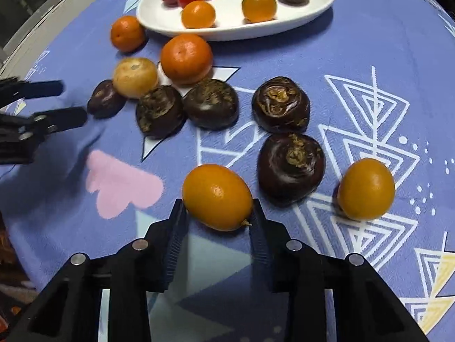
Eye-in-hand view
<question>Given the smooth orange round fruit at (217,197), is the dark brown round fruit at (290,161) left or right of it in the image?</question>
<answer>right</answer>
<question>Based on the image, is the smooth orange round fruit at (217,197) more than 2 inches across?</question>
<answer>No</answer>
